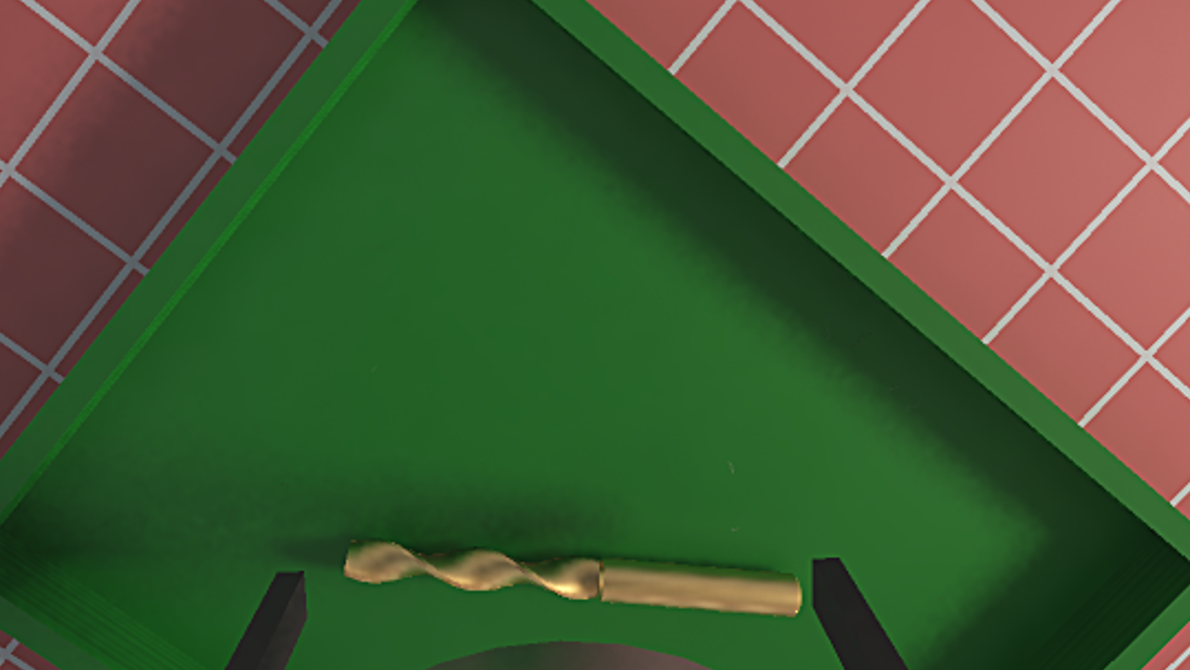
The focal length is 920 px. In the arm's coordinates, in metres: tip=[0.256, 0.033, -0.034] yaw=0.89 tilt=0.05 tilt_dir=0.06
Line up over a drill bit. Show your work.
Drill bit: at (587, 578)
Spot straight below the gripper: (553, 532)
Error right in the image ≈ 0.006 m
Error up in the image ≈ -0.006 m
Image right, in the arm's axes = (cos(yaw), sin(yaw)) = (cos(0.89), sin(0.89)) = (0.629, 0.777)
Image up, in the arm's axes = (-sin(yaw), cos(yaw)) = (-0.777, 0.629)
Move = error right · image right + error up · image up = 0.006 · (0.629, 0.777) + (-0.006) · (-0.777, 0.629) = (0.008, 0.001) m
Goal = tip + move = (0.256, 0.033) + (0.008, 0.001) = (0.264, 0.034) m
Length of the move = √(0.008² + 0.001²) = 0.008 m
Lined up to begin with (within 0.02 m)? 0.008 < 0.02, so yes
